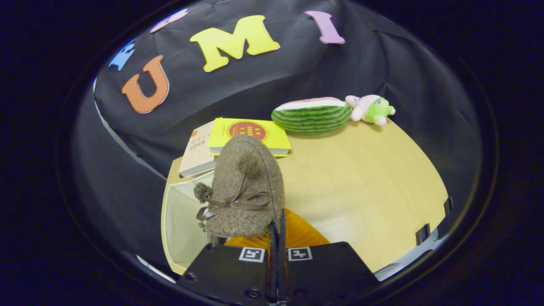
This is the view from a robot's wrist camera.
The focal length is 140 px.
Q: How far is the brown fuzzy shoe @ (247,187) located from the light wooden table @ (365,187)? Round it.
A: approx. 35 cm
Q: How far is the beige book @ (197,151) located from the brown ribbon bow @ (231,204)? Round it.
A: approx. 39 cm
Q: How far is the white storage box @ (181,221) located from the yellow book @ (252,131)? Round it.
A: approx. 40 cm
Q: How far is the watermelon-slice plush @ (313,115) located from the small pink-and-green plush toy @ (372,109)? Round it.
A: approx. 25 cm
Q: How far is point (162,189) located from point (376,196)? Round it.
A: approx. 119 cm
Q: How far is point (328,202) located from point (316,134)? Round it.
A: approx. 27 cm
